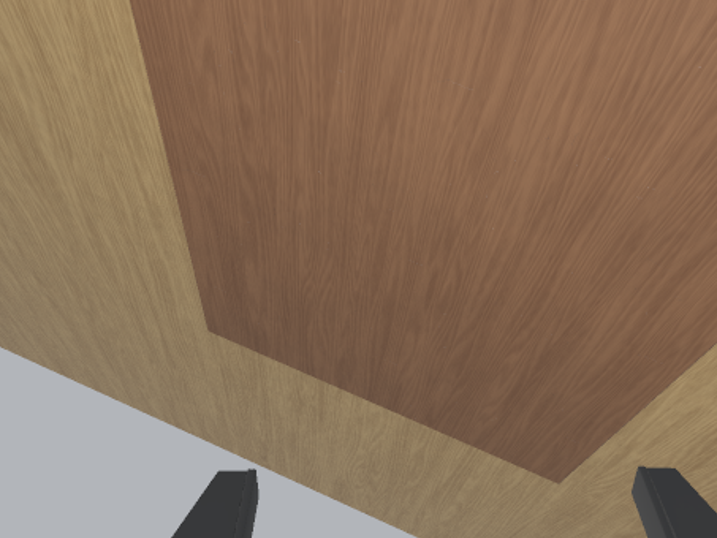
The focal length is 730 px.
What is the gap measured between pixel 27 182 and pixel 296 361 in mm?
2094

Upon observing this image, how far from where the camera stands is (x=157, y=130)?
206.3 cm

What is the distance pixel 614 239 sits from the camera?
0.529m

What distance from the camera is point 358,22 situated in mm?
468

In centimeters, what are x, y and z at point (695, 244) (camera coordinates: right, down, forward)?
(23.3, -1.7, 49.8)

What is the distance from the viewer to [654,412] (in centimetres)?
216.0

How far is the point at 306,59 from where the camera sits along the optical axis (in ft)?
1.688

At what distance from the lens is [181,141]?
666 mm

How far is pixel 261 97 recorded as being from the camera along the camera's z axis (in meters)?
0.569

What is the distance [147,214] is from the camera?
2502mm

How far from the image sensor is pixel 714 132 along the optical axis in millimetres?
419

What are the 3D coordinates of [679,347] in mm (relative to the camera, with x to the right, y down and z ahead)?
(267, 65, 600)

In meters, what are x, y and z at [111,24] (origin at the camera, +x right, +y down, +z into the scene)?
(-0.590, -0.586, 1.775)
